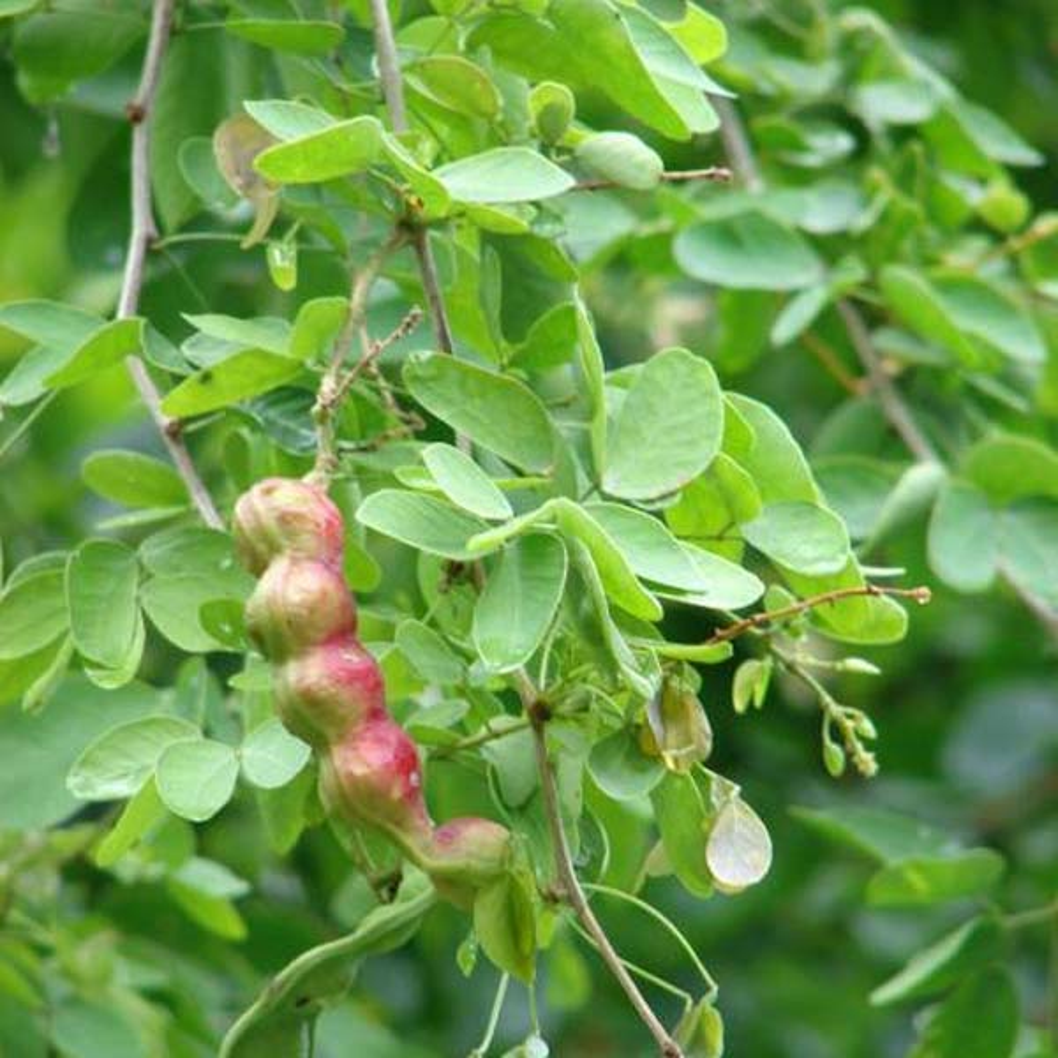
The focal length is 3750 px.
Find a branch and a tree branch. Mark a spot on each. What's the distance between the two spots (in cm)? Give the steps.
Branch: pixel (572, 877), depth ≈ 59.5 cm
Tree branch: pixel (339, 357), depth ≈ 62.3 cm
Difference in the image plane ≈ 9.2 cm
Depth difference = 62.3 - 59.5 = 2.8 cm
Distance = √(difference in the image plane² + depth difference²) = √(9.2² + 2.8²) = 9.6 cm
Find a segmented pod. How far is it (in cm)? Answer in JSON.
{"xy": [344, 686], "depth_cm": 57.6}
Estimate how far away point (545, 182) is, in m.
0.630
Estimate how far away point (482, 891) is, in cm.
59.6
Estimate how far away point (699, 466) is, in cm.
61.6
